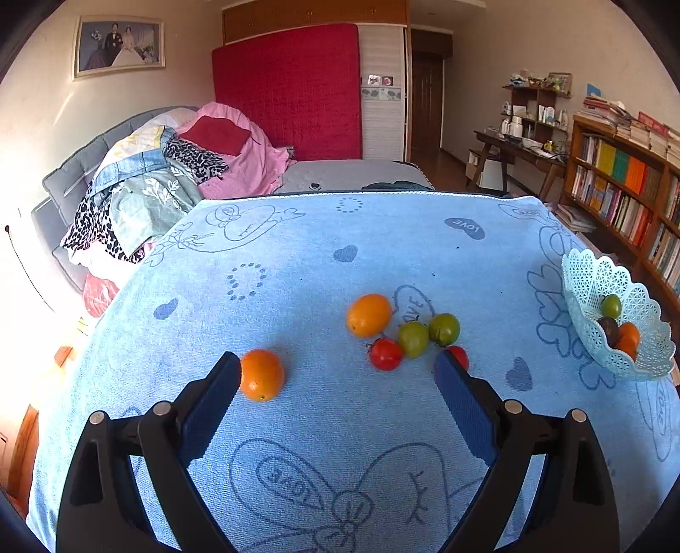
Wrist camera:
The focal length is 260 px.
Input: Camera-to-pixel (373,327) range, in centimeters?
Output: It's 22 cm away.
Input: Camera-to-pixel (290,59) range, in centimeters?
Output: It's 214 cm away.
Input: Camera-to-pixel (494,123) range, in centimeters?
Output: It's 241 cm away.
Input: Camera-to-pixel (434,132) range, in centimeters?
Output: It's 454 cm away.
